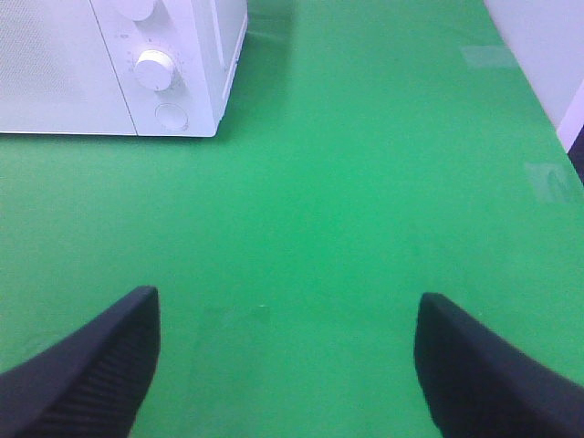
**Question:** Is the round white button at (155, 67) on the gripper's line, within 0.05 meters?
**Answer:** Nope.

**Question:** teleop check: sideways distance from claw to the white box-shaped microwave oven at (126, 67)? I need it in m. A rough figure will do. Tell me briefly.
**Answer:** Should be 0.16 meters to the left.

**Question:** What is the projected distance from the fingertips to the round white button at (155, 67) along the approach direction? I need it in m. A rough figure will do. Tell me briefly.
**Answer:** Around 0.36 meters forward.

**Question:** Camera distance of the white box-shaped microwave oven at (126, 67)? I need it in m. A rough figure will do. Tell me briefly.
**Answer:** I'd say 0.46 meters.

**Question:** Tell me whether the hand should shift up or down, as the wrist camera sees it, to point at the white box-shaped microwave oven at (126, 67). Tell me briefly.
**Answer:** Go up to aim at the white box-shaped microwave oven at (126, 67).

